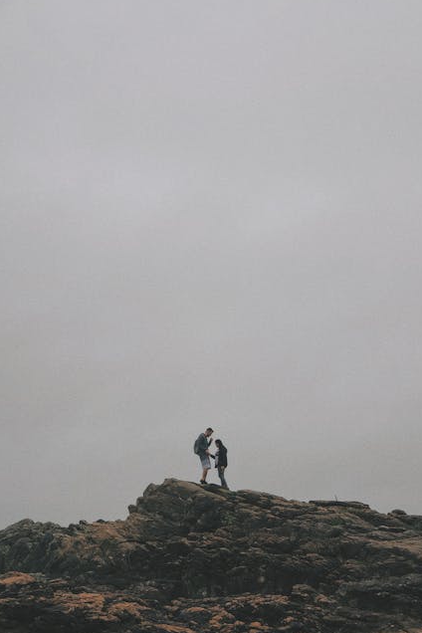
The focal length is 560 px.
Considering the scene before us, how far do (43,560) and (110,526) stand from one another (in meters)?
3.05

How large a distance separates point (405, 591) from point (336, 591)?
2.26 m

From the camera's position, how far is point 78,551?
22.5 meters

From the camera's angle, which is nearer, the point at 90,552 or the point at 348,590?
the point at 348,590

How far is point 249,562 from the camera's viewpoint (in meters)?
21.5

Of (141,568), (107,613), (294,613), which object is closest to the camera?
(107,613)

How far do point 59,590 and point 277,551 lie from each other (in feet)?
28.7

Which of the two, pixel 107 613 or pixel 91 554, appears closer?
pixel 107 613

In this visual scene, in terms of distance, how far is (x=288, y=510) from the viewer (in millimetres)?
24348

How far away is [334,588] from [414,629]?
320cm

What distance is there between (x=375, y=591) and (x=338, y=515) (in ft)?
18.5

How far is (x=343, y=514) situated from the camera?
24.8 m

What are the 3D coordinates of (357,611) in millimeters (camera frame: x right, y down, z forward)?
(4725, 9526, 18206)

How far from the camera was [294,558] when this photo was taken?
21244mm

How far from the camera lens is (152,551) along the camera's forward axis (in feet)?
74.2

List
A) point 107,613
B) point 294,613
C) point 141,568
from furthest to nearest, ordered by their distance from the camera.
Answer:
point 141,568, point 294,613, point 107,613

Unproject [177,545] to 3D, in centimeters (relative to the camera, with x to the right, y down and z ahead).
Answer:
(-132, 916, 2253)

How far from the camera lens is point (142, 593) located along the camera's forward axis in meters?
20.4

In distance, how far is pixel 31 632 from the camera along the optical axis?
46.6ft

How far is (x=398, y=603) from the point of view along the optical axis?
18.3 m

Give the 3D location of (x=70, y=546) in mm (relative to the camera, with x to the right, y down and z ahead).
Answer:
(-5655, 9294, 22777)

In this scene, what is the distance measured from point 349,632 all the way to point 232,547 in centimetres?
598

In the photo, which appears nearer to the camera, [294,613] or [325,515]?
[294,613]
